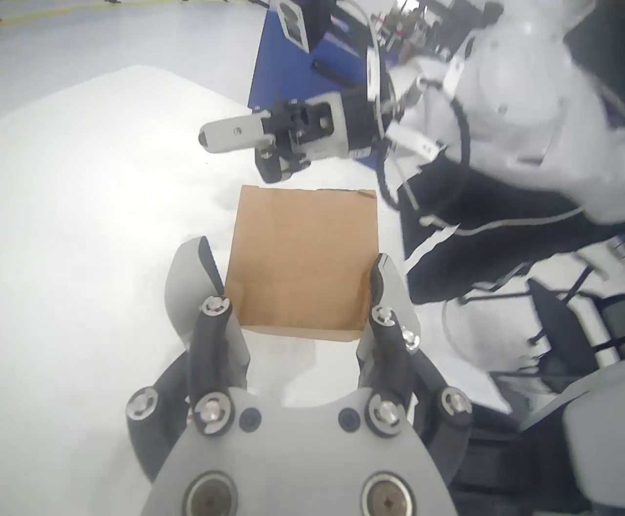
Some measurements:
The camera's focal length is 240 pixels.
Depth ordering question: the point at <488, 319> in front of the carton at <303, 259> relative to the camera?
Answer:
no
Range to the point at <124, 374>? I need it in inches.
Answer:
about 6.7 inches
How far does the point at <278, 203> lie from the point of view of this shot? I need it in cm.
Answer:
about 13.6 centimeters
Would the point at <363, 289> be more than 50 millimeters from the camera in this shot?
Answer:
yes
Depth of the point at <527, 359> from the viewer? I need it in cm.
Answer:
about 136.8 centimeters
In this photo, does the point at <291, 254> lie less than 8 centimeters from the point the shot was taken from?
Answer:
no
